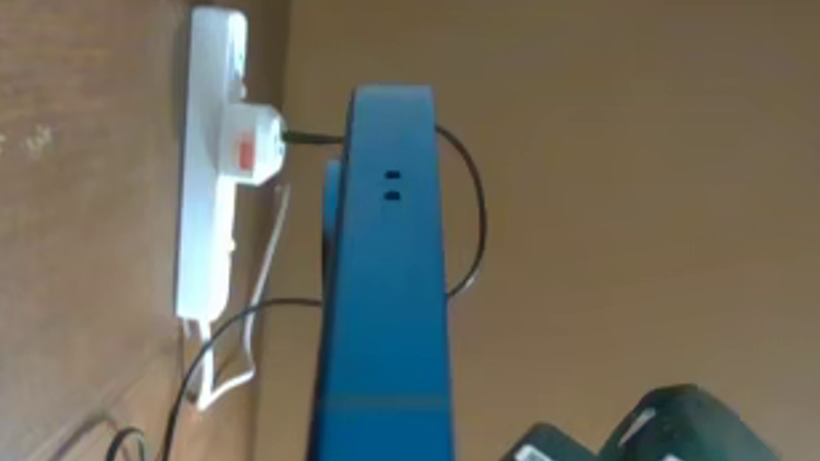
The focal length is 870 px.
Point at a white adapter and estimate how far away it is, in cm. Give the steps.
Location: (230, 137)
Opposite edges: (227, 300), (237, 13)
Apparent size = sqrt((237 - 227)^2 + (300 - 13)^2) = 287 px
Physical size: about 19.8 cm
Depth = focal length * physical size / apparent size = 870 * 19.8 / 287 = 60.0 cm
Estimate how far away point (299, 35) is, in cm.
92.4
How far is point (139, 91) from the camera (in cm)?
46.3
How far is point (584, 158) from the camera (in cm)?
94.0
